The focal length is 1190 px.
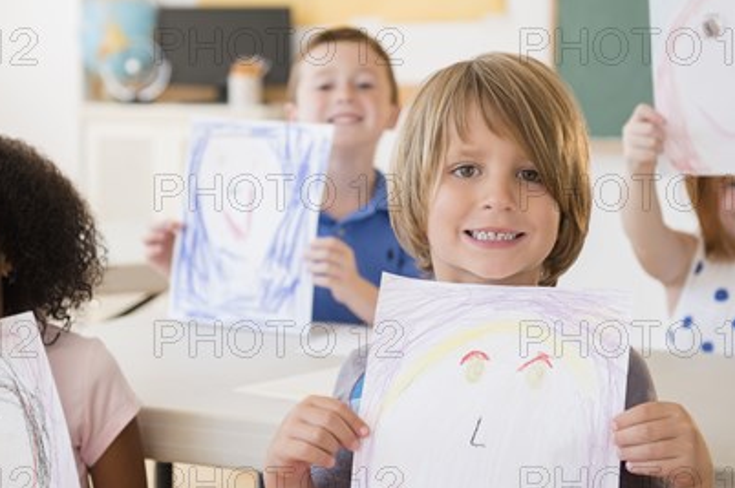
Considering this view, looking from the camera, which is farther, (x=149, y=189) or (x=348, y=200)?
(x=149, y=189)

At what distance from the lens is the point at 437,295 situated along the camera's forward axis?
100 cm

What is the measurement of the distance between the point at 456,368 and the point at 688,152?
766 mm

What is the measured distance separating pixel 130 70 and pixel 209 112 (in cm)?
45

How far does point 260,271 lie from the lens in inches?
66.8

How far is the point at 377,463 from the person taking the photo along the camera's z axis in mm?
975

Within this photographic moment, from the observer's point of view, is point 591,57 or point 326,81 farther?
point 591,57

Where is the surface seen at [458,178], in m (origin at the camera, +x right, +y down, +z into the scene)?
(0.08, -0.06, 1.07)

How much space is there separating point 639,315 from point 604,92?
0.76 metres

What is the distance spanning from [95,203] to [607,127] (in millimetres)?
2175

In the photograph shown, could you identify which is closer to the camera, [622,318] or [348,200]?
[622,318]

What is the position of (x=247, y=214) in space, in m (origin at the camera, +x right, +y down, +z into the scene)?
(-0.17, -0.04, 1.72)

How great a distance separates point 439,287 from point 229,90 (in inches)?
149

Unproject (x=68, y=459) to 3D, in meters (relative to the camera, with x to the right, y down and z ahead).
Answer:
(-0.28, 0.20, 1.11)

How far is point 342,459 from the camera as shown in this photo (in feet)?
3.43

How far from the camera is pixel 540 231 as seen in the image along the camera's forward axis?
1.05 m

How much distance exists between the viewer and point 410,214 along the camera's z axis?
3.70 ft

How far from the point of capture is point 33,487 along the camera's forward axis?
1.10 meters

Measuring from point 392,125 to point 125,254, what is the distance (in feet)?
2.01

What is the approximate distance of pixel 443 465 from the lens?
0.97 metres

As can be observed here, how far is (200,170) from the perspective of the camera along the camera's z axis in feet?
5.80

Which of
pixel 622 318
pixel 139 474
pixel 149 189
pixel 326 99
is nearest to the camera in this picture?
pixel 622 318

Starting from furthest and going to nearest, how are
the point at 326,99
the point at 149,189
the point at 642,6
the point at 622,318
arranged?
the point at 149,189
the point at 642,6
the point at 326,99
the point at 622,318
